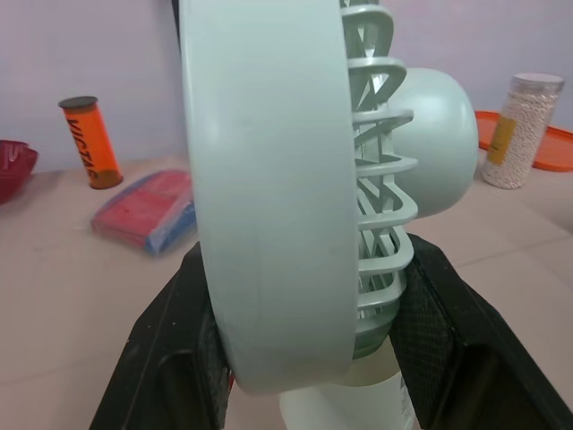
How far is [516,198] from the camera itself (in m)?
0.45

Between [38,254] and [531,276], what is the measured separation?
0.51 m

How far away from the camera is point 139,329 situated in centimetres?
6.2

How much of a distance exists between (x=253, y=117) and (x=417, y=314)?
0.05 m

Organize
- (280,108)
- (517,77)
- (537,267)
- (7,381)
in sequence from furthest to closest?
(517,77) → (537,267) → (7,381) → (280,108)

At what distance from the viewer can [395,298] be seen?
0.07m

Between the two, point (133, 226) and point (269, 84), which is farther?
point (133, 226)

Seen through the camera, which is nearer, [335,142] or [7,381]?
[335,142]

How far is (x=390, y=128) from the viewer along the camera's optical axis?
72mm

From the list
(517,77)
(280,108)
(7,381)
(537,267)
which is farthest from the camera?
(517,77)

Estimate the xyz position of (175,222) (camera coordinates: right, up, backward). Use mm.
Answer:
(-121, -8, -381)

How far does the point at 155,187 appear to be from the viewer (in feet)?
1.44

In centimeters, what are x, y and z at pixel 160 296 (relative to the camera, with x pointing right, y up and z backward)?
(-2.5, -1.6, -6.8)

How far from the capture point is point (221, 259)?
0.06m

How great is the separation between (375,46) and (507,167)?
1.552ft

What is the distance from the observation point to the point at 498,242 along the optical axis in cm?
38.0

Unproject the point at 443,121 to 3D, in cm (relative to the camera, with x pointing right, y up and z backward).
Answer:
(4.4, 2.6, -9.9)

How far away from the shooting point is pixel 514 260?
1.166 ft

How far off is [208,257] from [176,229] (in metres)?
0.34

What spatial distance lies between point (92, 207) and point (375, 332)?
0.48 m

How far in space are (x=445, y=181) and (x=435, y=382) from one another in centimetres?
5.8

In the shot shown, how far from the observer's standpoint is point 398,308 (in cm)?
7.7

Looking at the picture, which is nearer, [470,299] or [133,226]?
[470,299]
